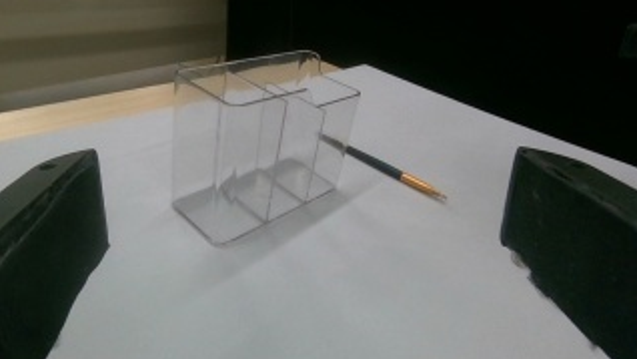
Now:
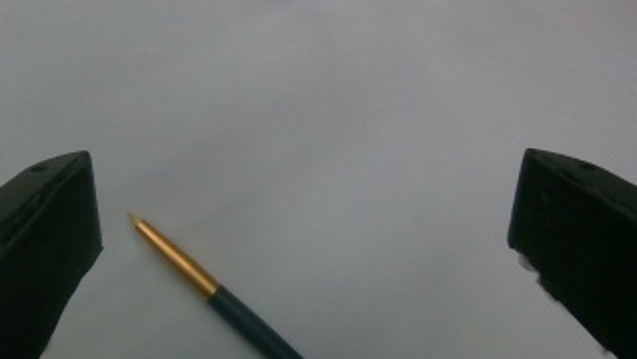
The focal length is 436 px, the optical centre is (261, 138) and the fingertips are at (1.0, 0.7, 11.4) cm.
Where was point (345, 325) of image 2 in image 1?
out of view
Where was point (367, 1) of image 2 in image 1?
[281, 270]
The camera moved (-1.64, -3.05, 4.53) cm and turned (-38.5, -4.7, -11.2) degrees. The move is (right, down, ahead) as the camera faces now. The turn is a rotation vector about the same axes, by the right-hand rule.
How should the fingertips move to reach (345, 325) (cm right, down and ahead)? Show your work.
Match in image 1: out of view, so can't triangulate
Depth by eye ≈ 15.7 cm
Right of the camera = (x − centre x) × depth / focal length = (345 − 261) × 15.7 / 436 = 3.0 cm
Down from the camera = (y − centre y) × depth / focal length = (325 − 138) × 15.7 / 436 = 6.7 cm
From the fingertips = (right, down, depth) − fingertips = (3.0, 6.7, 15.7) − (1.0, 0.7, 11.4) = (2.0, 6.0, 4.3) cm
Is that point where the fingertips would close? no
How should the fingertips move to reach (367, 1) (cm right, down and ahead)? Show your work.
Match in image 1: (281, 270)
Lens distortion: small
Corrected for the turn = (281, 270) rotated by (38.5, 4.7, 11.2) degrees = (323, -28)
Parallax in x = 323 − 367 = -44 px
Pixels from centre = 323 − 261 = 62 px
Depth = (focal length × move right − pixels from centre × move ahead) / parallax = (436 × (-1.64) − 62 × 4.53) / (-44) = (-715.04 − 280.86) / (-44) = -995.9 / (-44) = 22.6 cm
Right of the camera = (x − centre x) × depth / focal length = (367 − 261) × 22.6 / 436 = 5.5 cm
Down from the camera = (y − centre y) × depth / focal length = (1 − 138) × 22.6 / 436 = -7.1 cm
From the fingertips = (right, down, depth) − fingertips = (5.5, -7.1, 22.6) − (1.0, 0.7, 11.4) = (4.5, -7.8, 11.2) cm
Is that point where the fingertips would close? no
